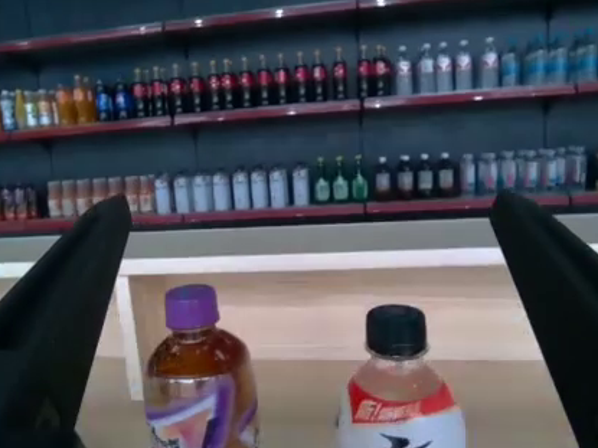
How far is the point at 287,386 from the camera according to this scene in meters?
0.550

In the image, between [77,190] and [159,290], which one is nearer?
[159,290]

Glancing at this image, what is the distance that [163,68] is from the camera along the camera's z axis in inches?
81.87

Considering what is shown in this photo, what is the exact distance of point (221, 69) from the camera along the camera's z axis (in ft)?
6.777

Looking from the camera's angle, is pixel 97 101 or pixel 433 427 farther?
pixel 97 101

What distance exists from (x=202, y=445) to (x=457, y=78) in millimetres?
1901

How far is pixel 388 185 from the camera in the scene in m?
2.025

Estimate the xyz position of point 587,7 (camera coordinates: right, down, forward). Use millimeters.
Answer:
(1063, -800, 1787)

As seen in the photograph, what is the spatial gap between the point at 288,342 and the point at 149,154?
71.86 inches

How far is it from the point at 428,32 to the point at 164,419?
1.997m

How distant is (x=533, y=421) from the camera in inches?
18.68

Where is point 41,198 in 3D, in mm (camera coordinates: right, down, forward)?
(-1277, -126, 2264)

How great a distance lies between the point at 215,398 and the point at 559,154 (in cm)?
192.9

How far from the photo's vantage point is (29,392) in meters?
0.069

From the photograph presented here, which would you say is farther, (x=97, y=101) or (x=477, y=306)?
(x=97, y=101)

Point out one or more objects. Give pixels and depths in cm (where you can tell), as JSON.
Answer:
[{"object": "purple-capped bottle", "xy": [198, 386], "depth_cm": 21.3}, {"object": "black-capped bottle", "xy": [399, 399]}]

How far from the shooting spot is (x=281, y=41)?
2.013 meters

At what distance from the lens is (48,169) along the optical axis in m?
2.276
